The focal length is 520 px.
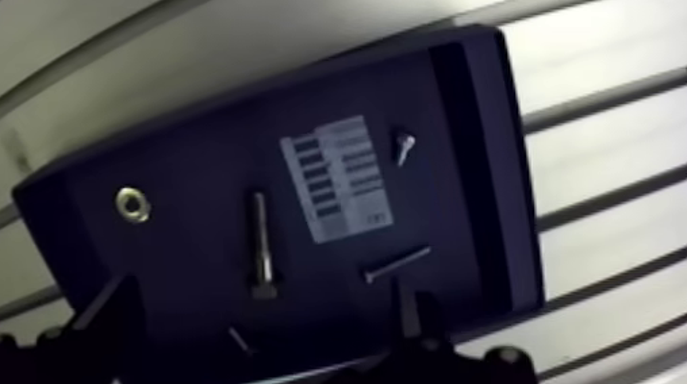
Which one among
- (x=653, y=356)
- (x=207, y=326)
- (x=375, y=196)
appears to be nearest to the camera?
(x=375, y=196)

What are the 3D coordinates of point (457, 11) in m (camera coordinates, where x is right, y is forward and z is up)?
(0.046, 0.197, 0.073)

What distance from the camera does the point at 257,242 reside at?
217 mm

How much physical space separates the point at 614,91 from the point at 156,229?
22.2cm

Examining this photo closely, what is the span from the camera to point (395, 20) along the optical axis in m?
0.20

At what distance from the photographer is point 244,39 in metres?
0.20

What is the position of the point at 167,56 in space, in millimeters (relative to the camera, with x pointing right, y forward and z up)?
(-74, 204, 58)

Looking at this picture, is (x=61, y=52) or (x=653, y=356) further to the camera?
(x=653, y=356)

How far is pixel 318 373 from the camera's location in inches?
10.61

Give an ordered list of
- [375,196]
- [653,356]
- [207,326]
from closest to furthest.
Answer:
[375,196], [207,326], [653,356]

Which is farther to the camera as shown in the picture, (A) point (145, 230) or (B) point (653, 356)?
(B) point (653, 356)

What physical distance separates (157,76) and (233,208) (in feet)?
0.22

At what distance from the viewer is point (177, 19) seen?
19.8cm

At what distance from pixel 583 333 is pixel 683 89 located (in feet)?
0.47

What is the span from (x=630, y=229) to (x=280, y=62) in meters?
0.19

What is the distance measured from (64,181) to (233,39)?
0.338ft

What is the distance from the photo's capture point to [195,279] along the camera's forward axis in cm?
23.6

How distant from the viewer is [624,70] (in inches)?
8.04

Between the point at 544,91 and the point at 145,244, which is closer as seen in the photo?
the point at 544,91

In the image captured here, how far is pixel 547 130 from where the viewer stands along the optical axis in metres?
0.22

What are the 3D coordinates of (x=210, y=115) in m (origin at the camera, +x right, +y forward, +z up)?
(-0.055, 0.208, 0.032)

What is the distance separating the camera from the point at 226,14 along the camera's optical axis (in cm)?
19.8

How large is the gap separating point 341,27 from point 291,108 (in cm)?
3.8
